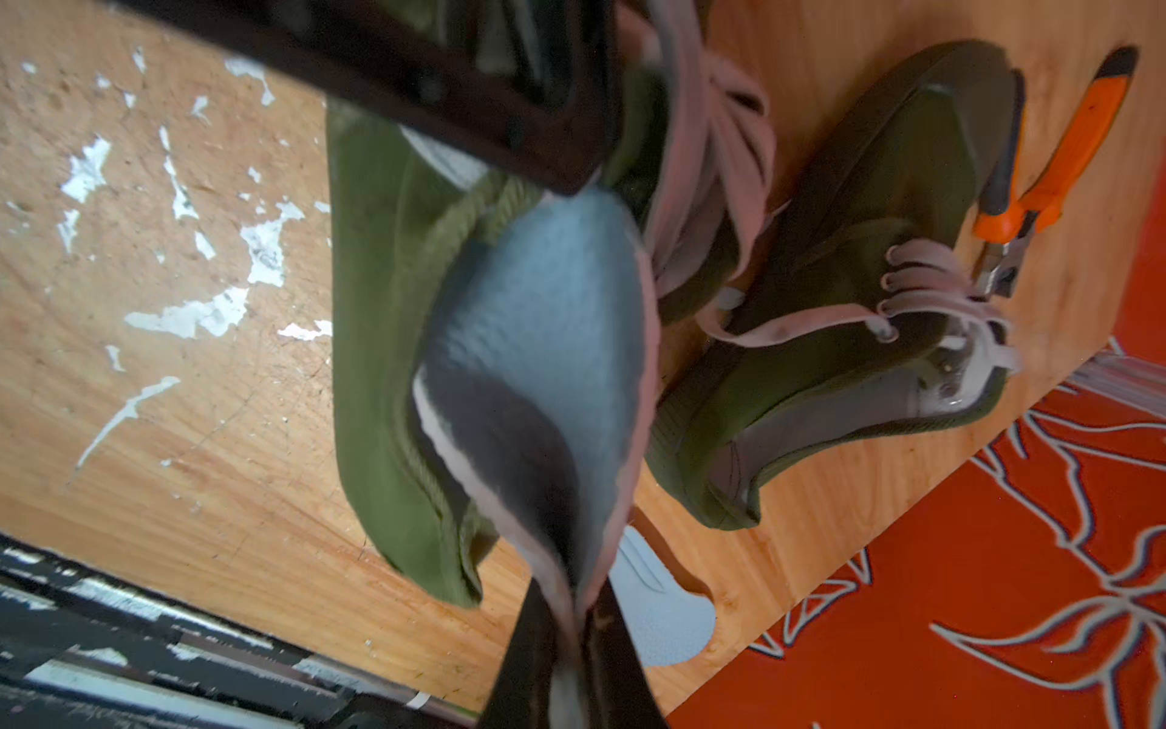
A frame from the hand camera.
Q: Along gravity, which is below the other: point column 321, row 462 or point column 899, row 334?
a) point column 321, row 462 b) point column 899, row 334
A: a) point column 321, row 462
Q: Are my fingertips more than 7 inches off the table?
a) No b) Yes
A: a) No
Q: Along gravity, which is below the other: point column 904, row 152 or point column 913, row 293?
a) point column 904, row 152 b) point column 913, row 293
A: a) point column 904, row 152
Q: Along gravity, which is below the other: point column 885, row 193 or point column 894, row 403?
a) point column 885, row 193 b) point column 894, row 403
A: a) point column 885, row 193
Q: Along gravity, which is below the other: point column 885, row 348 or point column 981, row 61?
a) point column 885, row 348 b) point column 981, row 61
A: b) point column 981, row 61
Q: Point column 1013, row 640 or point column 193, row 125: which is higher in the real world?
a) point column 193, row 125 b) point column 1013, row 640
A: b) point column 1013, row 640
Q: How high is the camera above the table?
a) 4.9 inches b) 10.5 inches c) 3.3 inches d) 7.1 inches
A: d) 7.1 inches
